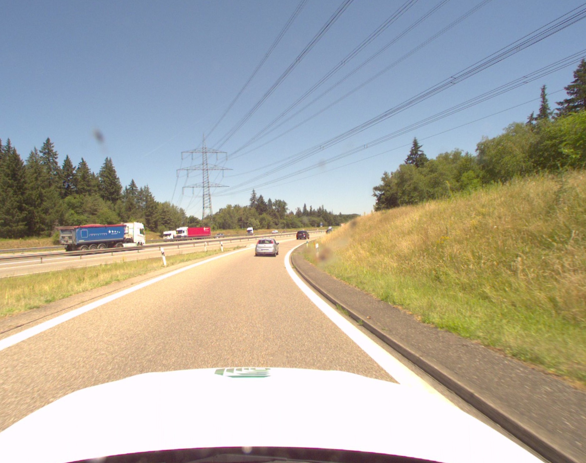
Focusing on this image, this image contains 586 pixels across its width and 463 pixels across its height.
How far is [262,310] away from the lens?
7544 millimetres

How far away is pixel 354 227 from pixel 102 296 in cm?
3038

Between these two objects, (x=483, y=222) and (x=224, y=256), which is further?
(x=224, y=256)

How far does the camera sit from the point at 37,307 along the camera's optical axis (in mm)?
6950

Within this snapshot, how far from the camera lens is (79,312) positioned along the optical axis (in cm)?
647

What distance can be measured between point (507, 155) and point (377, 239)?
46.5 m

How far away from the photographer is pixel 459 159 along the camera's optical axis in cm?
7527

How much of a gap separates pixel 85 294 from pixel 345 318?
7190mm

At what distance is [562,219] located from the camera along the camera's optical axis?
9641 mm

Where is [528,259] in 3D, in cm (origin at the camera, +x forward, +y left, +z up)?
(872, -515, -62)

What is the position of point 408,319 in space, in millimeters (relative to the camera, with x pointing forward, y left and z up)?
(6436, -1942, -1527)

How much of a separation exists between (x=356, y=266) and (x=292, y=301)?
5974 millimetres

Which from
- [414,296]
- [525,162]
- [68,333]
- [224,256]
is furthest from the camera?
[525,162]

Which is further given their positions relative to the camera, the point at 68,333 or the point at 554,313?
the point at 554,313

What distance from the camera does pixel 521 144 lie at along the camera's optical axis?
183 ft

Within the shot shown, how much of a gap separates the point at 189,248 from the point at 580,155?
38.8m

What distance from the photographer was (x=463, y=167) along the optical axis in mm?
69511

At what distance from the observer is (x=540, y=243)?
9612 millimetres

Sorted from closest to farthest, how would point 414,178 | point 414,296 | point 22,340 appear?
point 22,340, point 414,296, point 414,178

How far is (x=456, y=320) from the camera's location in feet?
18.5

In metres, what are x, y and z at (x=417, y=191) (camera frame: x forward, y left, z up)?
(73.75, -23.78, 7.75)

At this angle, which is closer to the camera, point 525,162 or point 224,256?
point 224,256

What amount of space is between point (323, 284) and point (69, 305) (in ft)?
24.3
